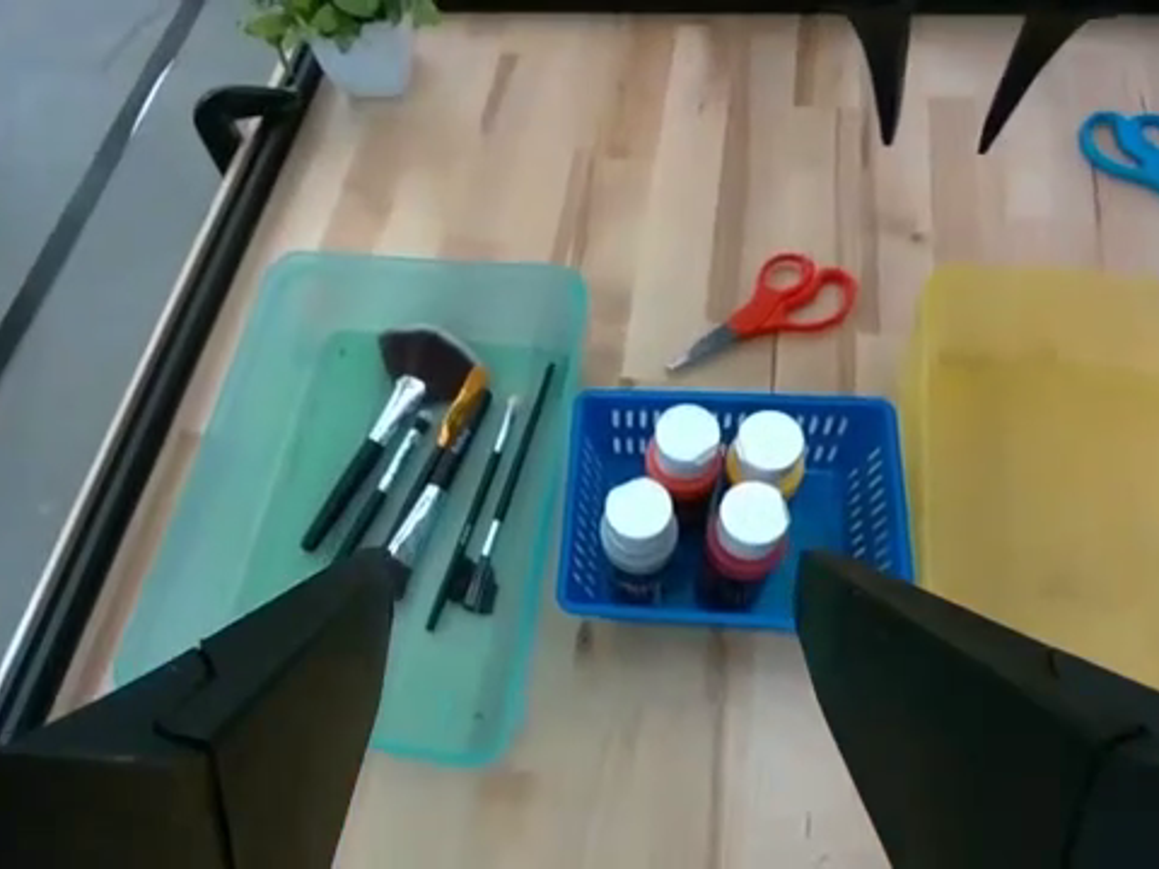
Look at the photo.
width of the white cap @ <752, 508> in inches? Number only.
1.1
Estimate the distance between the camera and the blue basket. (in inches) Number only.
15.8
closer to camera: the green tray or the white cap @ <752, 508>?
white cap
